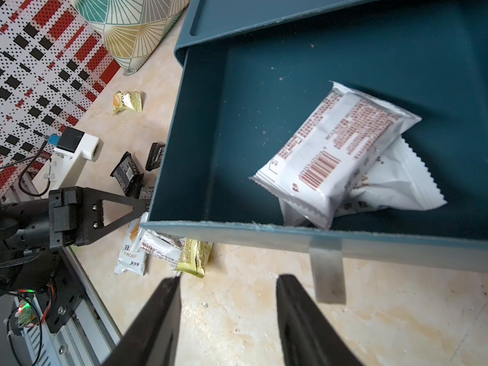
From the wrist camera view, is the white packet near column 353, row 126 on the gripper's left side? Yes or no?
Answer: No
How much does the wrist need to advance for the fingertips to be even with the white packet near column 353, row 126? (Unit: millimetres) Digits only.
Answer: 68
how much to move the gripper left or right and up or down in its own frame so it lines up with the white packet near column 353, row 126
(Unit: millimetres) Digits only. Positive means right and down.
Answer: 72, -42
